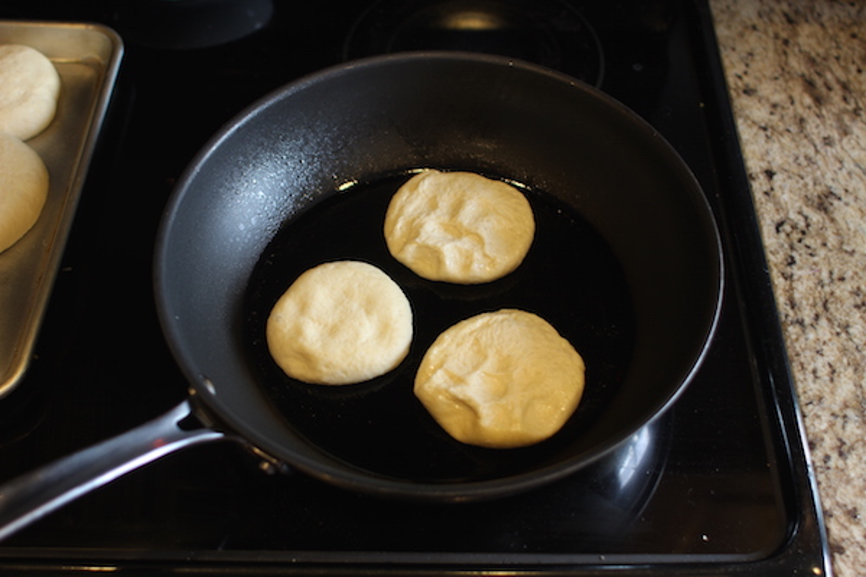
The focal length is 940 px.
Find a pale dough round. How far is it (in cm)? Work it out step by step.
Pixel: (501, 380)
Edges: (414, 382), (583, 377)
Size in the image = √((583 − 414)² + (382 − 377)²) = 169 px
Real size ≈ 10.1 cm
Depth = focal length × real size ÷ size in the image = 940 × 10.1 ÷ 169 = 56.2 cm
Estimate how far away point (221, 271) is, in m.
0.607
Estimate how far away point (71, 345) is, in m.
0.590
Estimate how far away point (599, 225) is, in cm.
64.3
